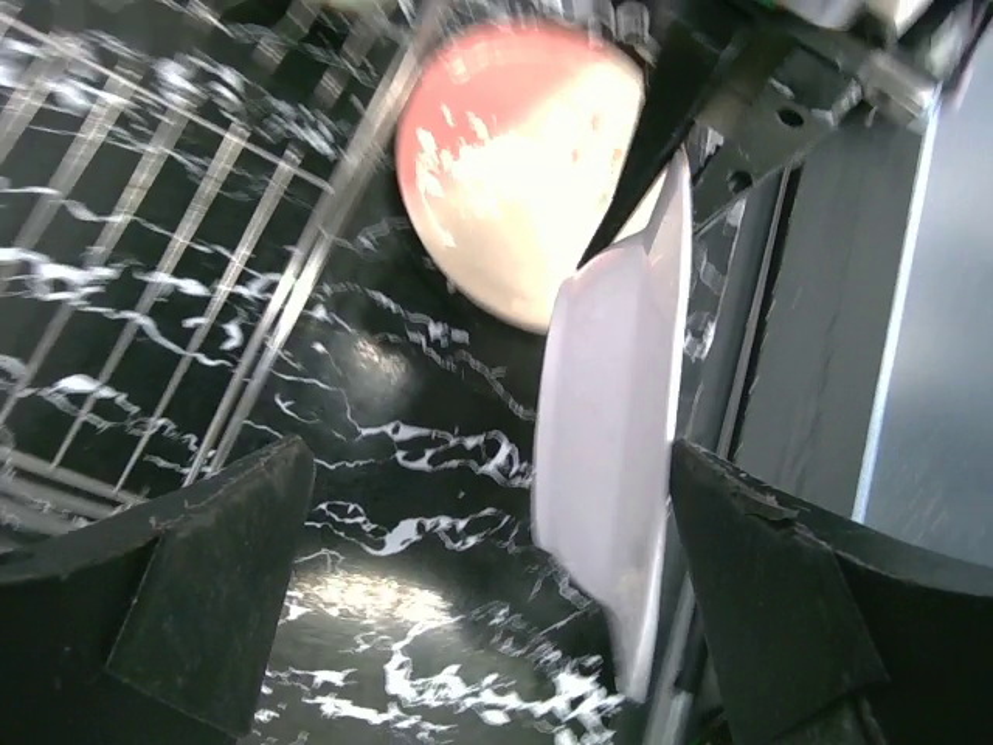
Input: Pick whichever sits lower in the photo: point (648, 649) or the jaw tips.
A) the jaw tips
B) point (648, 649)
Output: B) point (648, 649)
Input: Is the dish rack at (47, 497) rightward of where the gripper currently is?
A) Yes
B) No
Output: B) No
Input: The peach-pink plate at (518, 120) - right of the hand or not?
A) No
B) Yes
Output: B) Yes
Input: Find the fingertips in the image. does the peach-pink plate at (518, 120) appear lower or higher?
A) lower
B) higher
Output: B) higher
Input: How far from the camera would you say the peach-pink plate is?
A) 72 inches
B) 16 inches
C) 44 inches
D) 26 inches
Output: B) 16 inches
